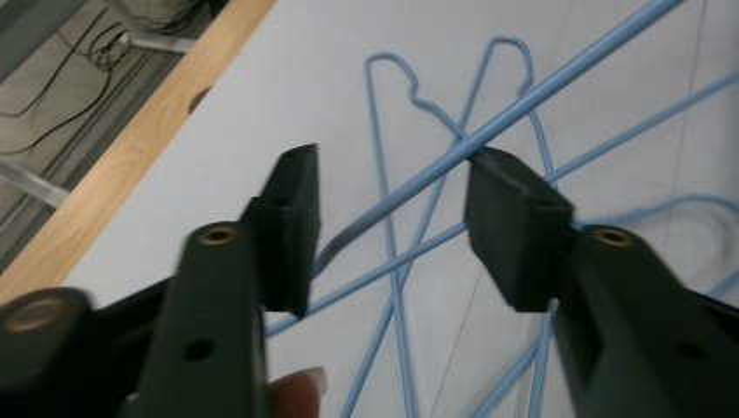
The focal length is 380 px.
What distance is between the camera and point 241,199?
0.301 meters

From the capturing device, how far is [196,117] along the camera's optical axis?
1.180 feet

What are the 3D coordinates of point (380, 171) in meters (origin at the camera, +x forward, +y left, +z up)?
(0.283, -0.008, 0.028)

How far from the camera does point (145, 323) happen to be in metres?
0.073

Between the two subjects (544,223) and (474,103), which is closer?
(544,223)

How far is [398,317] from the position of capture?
0.755 feet

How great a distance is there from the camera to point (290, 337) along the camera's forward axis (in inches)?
9.43

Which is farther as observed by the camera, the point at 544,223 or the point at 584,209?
the point at 584,209

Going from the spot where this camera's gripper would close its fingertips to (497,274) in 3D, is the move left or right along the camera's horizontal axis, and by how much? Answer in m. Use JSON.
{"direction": "right", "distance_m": 0.028}

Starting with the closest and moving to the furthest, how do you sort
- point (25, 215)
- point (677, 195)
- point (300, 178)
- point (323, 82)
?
point (300, 178) → point (677, 195) → point (323, 82) → point (25, 215)

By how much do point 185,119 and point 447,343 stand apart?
1.126ft

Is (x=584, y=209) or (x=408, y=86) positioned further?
(x=408, y=86)

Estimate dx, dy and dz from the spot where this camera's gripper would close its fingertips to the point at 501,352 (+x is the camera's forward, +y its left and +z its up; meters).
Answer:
(0.103, -0.069, -0.085)

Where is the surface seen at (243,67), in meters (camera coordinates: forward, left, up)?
(0.380, 0.127, 0.144)

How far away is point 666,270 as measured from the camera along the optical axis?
0.226ft

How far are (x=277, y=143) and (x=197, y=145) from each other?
8.0 centimetres

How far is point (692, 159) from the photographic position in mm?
238

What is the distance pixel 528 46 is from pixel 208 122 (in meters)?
0.290

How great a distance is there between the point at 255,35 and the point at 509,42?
25.8 centimetres

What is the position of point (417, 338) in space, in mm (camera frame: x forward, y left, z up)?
(223, -28, -77)

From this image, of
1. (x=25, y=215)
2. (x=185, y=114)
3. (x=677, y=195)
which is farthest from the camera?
(x=25, y=215)

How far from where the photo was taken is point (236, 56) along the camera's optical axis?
392 mm

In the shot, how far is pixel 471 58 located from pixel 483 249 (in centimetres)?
26.3

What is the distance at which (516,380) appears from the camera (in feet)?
0.662

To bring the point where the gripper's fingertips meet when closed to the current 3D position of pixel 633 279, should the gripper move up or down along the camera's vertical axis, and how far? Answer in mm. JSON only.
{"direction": "down", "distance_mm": 17}

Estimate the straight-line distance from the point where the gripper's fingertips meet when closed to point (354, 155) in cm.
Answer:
19.4

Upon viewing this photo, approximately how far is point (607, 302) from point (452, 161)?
57mm
